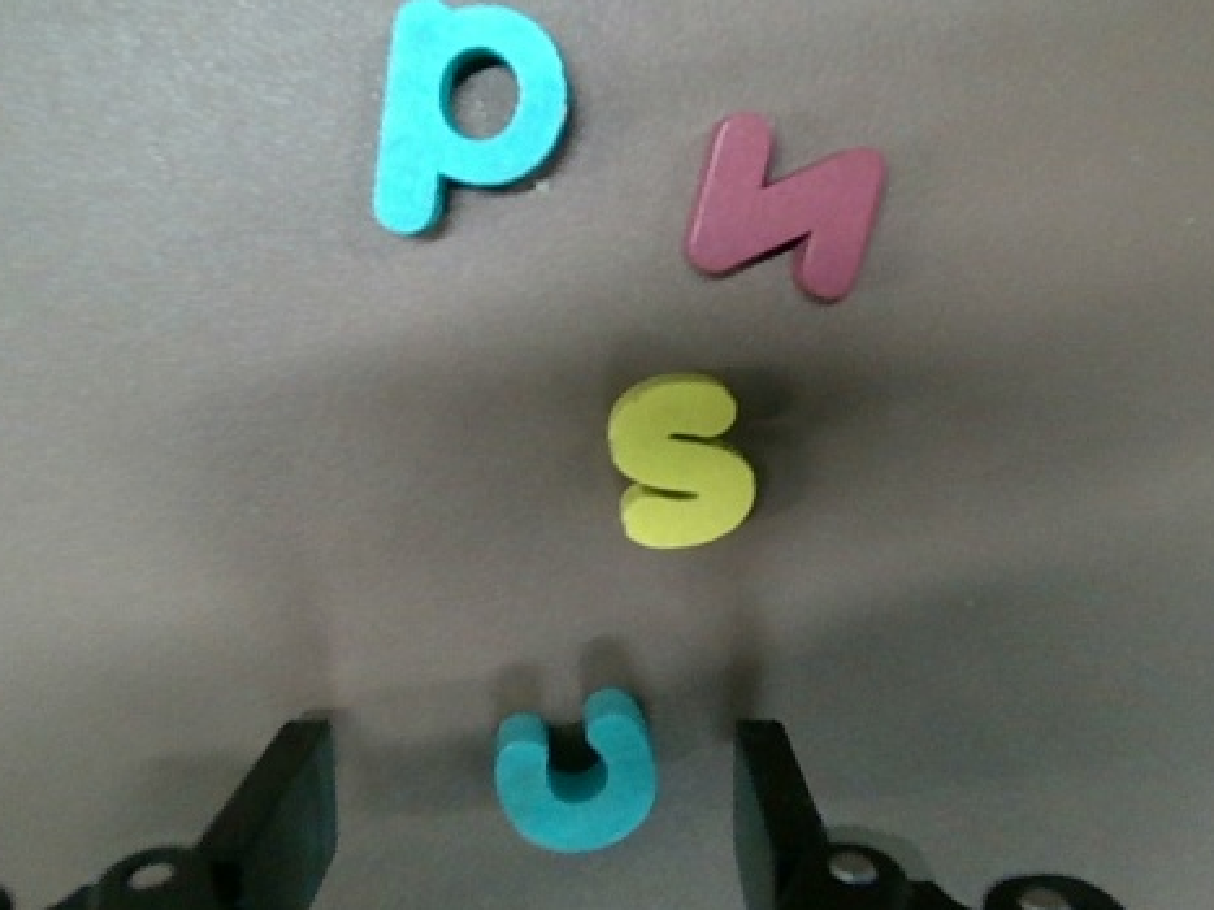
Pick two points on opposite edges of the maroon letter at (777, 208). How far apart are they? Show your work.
True size ~ 2.5 cm
Opposite edges: (700, 185), (869, 236)
Size in the image = sqrt((869 - 700)**2 + (236 - 185)**2) = 177 px
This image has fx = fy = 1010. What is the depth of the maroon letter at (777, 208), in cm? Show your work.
Distance = focal length * true size / size in the image = 1010 * 2.5 / 177 = 14.3 cm
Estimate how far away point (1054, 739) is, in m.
0.162
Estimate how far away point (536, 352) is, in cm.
14.8
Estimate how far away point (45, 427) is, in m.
0.146
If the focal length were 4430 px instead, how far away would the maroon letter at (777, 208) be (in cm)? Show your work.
Distance = focal length * true size / size in the image = 4430 * 2.5 / 177 = 62.6 cm
